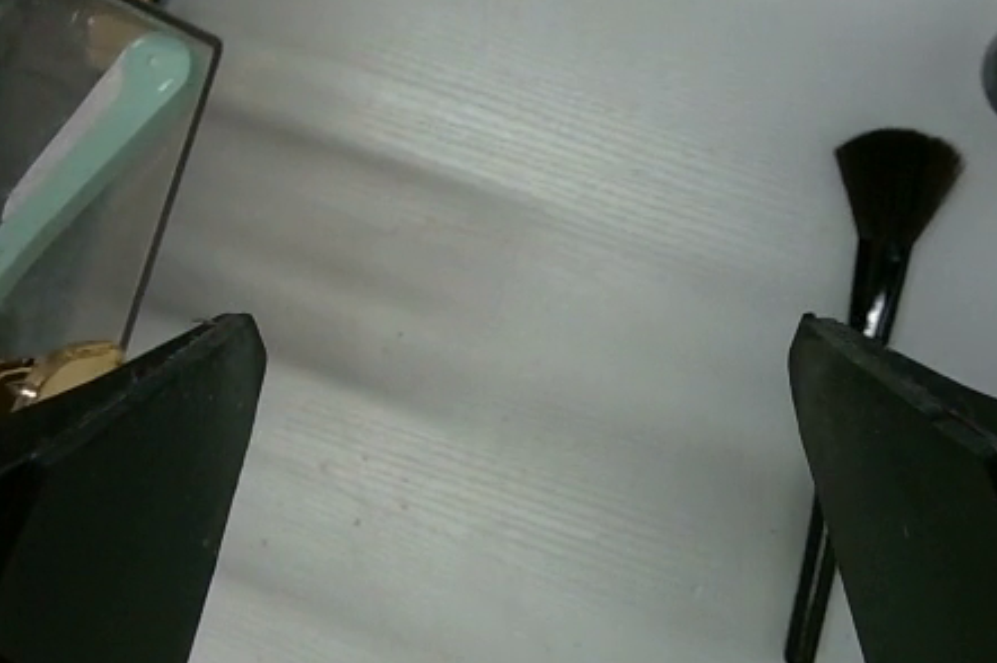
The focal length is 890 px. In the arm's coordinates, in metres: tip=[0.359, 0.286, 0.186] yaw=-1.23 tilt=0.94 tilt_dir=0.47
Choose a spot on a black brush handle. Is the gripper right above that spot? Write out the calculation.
Black brush handle: at (880, 264)
Where the gripper would land: (610, 301)
Offset right in the image ~ 0.094 m
Offset up in the image ~ 0.013 m
Image right, in the arm's axes = (cos(yaw), sin(yaw)) = (cos(-1.23), sin(-1.23)) = (0.334, -0.942)
Image up, in the arm's axes = (-sin(yaw), cos(yaw)) = (0.942, 0.334)
Move = offset right * image right + offset up * image up = 0.094 * (0.334, -0.942) + 0.013 * (0.942, 0.334) = (0.044, -0.084) m
Target = tip + move = (0.359, 0.286) + (0.044, -0.084) = (0.403, 0.202) m
Length of the move = sqrt(0.044**2 + (-0.084)**2) = 0.095 m
Lined up (within 0.02 m)? 0.095 >= 0.02, so no
